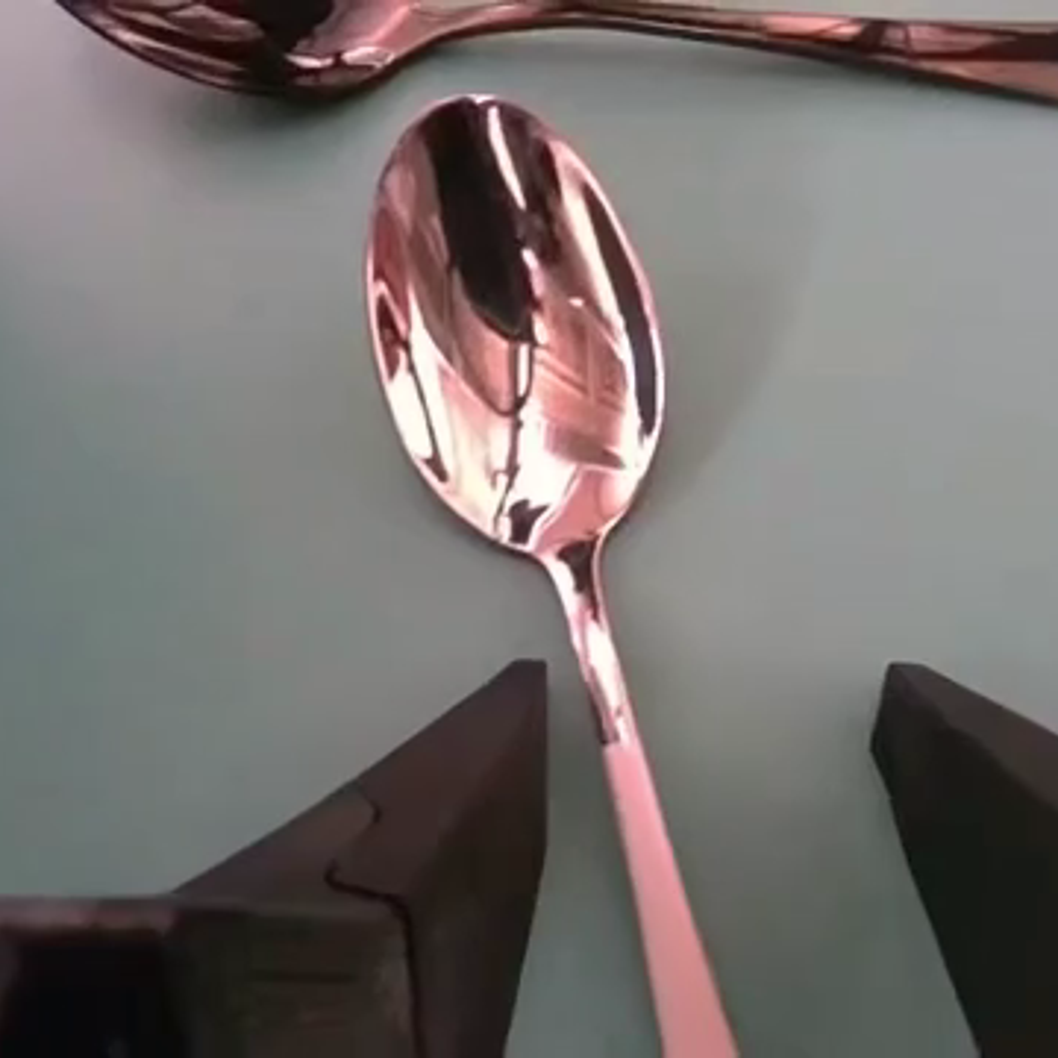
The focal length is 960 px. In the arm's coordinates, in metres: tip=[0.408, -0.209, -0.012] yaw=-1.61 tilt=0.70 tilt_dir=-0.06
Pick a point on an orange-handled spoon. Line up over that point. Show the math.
Orange-handled spoon: at (518, 324)
Going straight down, the gripper lands at: (722, 703)
Gap right in the picture ≈ -0.022 m
Gap up in the picture ≈ 0.036 m
Picture right, in the arm's axes = (cos(yaw), sin(yaw)) = (cos(-1.61), sin(-1.61)) = (-0.039, -0.999)
Picture up, in the arm's axes = (-sin(yaw), cos(yaw)) = (0.999, -0.039)
Move = gap right * picture right + gap up * picture up = -0.022 * (-0.039, -0.999) + 0.036 * (0.999, -0.039) = (0.037, 0.021) m
Target = tip + move = (0.408, -0.209) + (0.037, 0.021) = (0.445, -0.188) m
Length of the move = sqrt(0.037^2 + 0.021^2) = 0.043 m
Lined up to begin with (within 0.02 m)? 0.043 >= 0.02, so no
